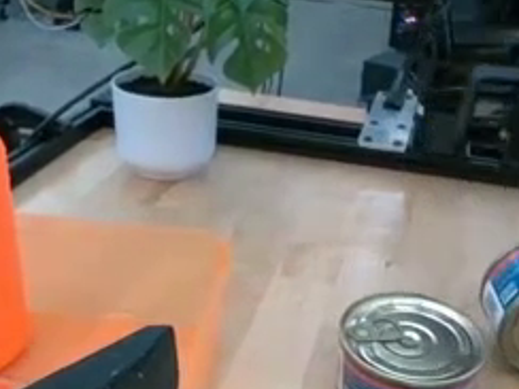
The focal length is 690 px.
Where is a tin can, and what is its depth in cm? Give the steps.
Pixel: (413, 353)
Endpoints: (342, 367), (474, 327)
Apparent size = √((474 − 342)² + (367 − 327)²) = 138 px
Real size ≈ 8.2 cm
Depth = focal length × real size / apparent size = 690 × 8.2 / 138 = 41.0 cm
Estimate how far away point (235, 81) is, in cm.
54.3
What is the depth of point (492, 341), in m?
0.466
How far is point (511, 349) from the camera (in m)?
0.424
